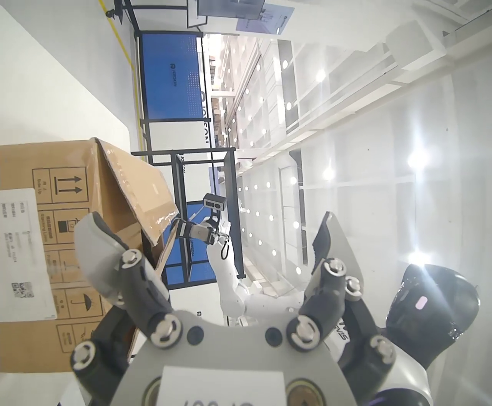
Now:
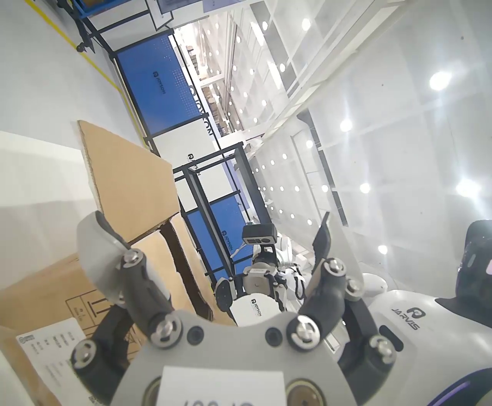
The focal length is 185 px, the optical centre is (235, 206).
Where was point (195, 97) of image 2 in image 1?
[203, 103]
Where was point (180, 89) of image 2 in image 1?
[192, 90]
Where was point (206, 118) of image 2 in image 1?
[207, 124]
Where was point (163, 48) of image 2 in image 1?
[188, 47]
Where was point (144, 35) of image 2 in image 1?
[174, 28]
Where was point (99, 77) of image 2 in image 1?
[117, 47]
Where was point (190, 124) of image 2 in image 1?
[189, 123]
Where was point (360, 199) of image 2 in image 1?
hidden
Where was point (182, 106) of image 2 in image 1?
[188, 104]
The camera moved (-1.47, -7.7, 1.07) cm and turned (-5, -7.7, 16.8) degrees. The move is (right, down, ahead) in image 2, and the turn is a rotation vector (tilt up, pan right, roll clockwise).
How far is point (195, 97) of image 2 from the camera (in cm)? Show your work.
In image 1: (203, 103)
Lens distortion: small
With the camera's turn undone = (203, 103) rotated by (5, 7.7, -16.8) degrees = (195, 95)
Disparity in y = 95 - 97 = -2 px, too small to triangulate
Depth ≈ 293.4 cm
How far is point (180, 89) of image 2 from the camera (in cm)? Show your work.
In image 1: (192, 90)
Lens distortion: small
With the camera's turn undone = (192, 90) rotated by (5, 7.7, -16.8) degrees = (181, 86)
Disparity in y = 86 - 89 = -3 px, too small to triangulate
Depth ≈ 288.1 cm
